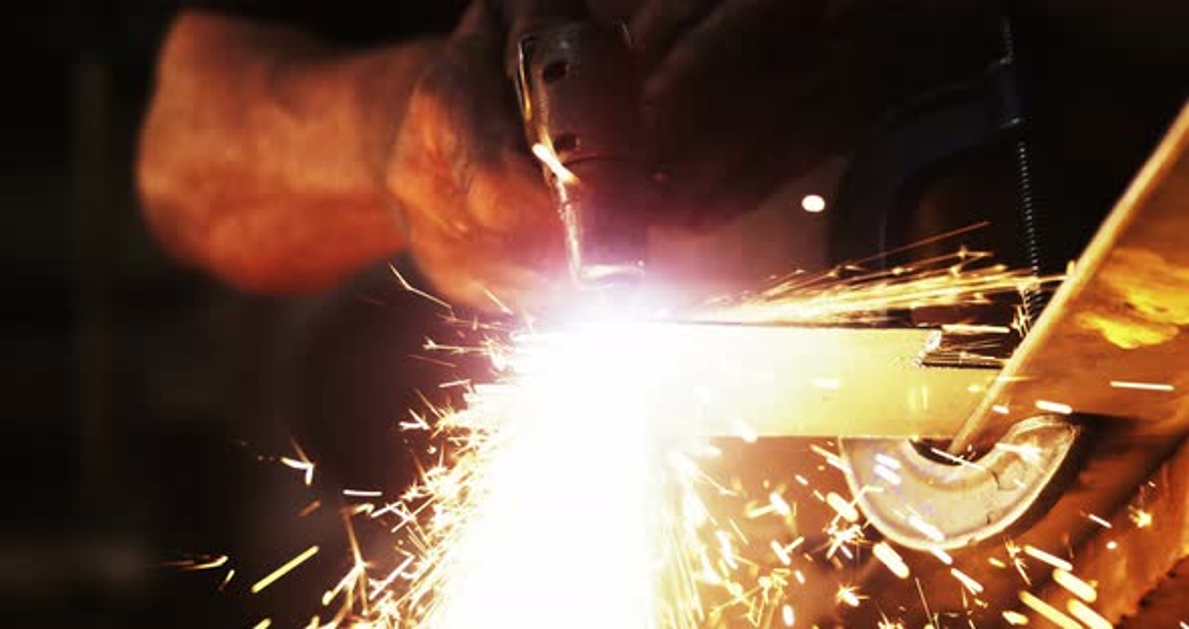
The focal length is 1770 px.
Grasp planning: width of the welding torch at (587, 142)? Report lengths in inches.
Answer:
1.5
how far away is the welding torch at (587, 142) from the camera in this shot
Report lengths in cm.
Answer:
59.9
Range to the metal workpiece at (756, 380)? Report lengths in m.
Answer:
0.589
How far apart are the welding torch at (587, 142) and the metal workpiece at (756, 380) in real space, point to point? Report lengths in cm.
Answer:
9.8
